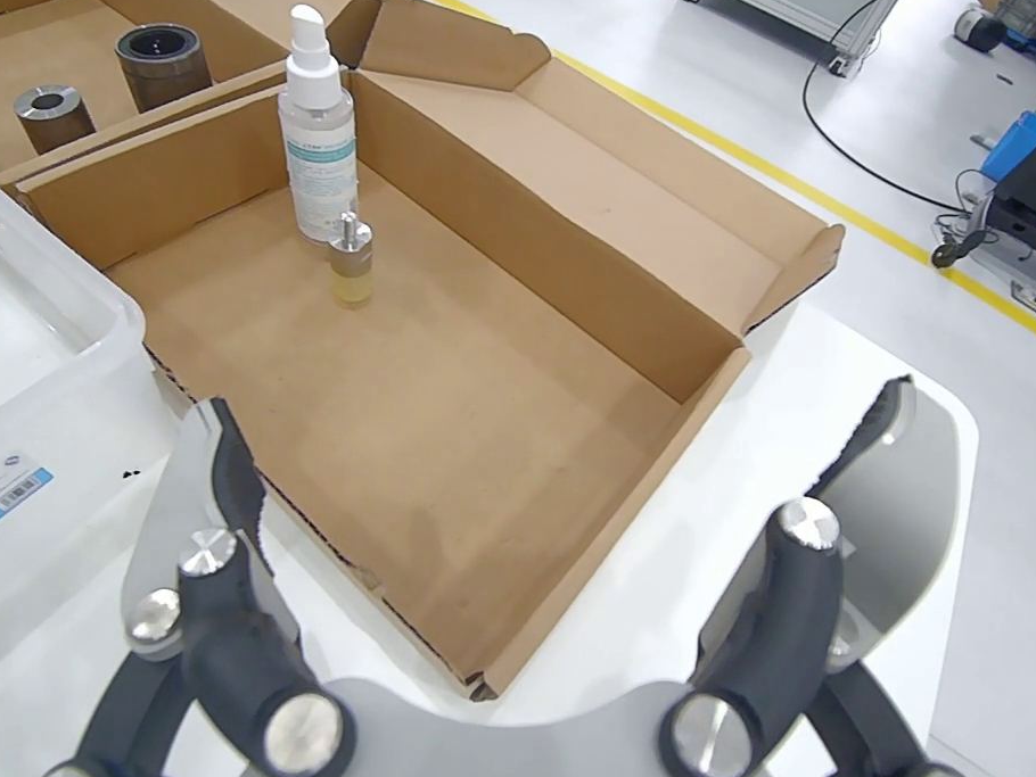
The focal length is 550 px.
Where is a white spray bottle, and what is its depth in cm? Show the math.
Position in the image: (315, 108)
Edges: (306, 6), (328, 242)
Size in pixels = √((328 − 306)² + (242 − 6)²) = 237 px
True size ≈ 13.6 cm
Depth = focal length × true size ÷ size in pixels = 550 × 13.6 ÷ 237 = 31.6 cm
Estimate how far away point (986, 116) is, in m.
2.508
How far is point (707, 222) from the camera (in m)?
0.470
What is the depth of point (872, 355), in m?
0.416
